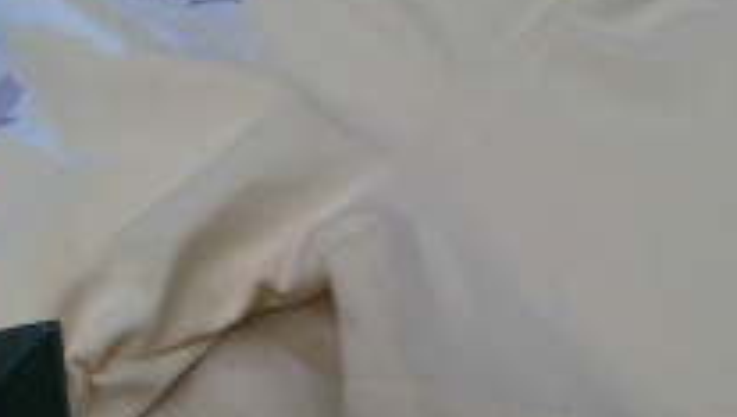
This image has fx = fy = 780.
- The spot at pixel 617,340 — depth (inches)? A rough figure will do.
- About 7 in
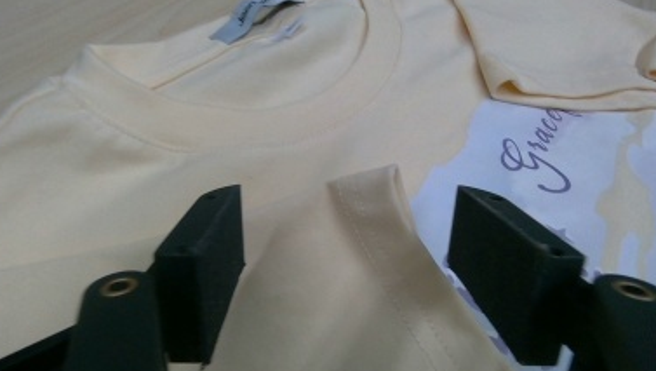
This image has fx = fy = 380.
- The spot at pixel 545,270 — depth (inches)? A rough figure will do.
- About 3 in
